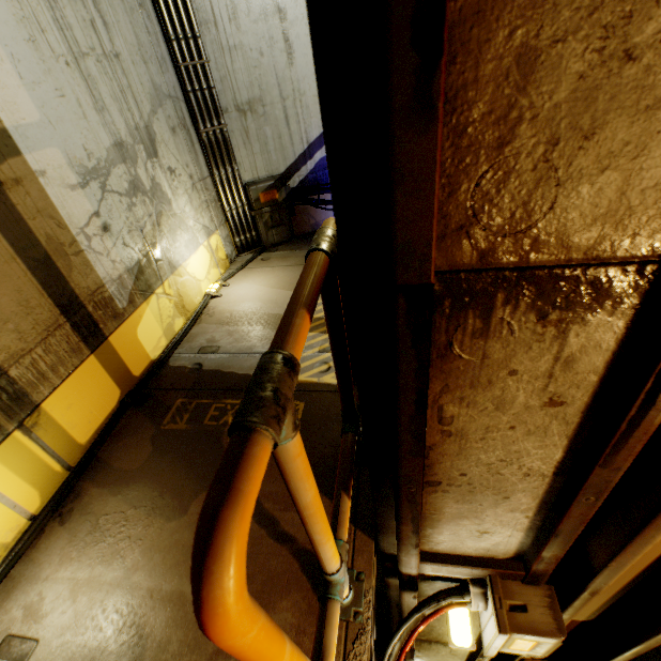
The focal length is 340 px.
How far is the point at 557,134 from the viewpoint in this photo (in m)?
0.49

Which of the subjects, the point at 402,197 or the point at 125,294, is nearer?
the point at 402,197

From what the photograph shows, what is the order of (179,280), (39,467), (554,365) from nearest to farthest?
1. (554,365)
2. (39,467)
3. (179,280)

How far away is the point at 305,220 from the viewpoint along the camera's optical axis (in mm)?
4838

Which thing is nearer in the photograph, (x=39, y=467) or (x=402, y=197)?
(x=402, y=197)

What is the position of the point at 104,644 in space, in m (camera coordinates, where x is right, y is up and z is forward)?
(-0.98, -1.36, 1.48)

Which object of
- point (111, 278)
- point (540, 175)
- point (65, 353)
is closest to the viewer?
point (540, 175)

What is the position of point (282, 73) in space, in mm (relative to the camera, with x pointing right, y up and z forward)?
(-527, 2863, 3857)

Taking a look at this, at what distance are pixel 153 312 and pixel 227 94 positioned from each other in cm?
252

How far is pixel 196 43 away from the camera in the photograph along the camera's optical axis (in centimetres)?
338

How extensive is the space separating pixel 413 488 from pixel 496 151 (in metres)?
0.92

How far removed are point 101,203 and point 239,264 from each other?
1917mm

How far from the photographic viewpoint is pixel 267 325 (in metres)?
3.22

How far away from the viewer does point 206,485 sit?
201 centimetres

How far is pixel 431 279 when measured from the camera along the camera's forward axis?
601 mm

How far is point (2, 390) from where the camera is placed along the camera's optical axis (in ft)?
6.19

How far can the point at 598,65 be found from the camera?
0.44m

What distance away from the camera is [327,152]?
0.58 m

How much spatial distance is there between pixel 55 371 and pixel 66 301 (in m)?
0.46

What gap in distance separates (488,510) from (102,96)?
3539mm

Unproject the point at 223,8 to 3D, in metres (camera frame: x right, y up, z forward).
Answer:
(-1.04, 3.13, 3.38)

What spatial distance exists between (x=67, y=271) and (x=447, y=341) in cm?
253
